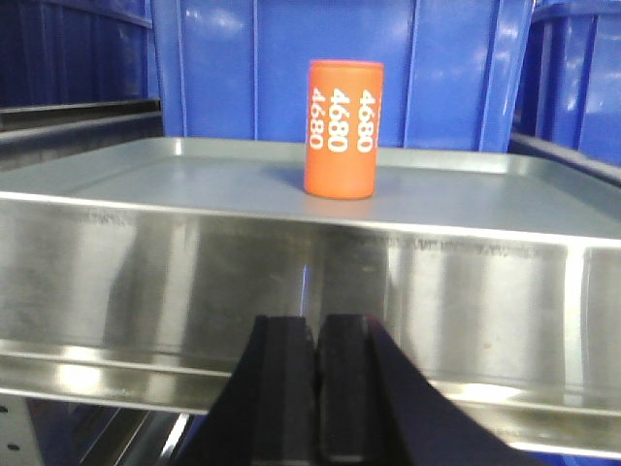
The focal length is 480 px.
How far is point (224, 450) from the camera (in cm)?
7.0
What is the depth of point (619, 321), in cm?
18.2
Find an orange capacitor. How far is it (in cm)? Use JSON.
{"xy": [343, 86], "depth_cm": 27.1}
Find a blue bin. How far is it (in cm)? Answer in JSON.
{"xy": [234, 57], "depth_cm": 42.9}
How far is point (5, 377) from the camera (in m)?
0.22
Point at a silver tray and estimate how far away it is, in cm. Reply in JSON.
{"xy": [146, 249], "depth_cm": 19.1}
